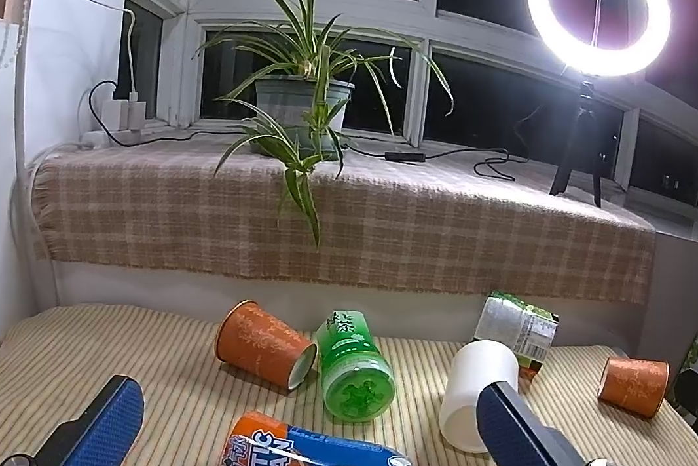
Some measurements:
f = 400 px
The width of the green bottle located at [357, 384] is 5.9 centimeters.
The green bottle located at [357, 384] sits 33.6 centimeters from the camera.
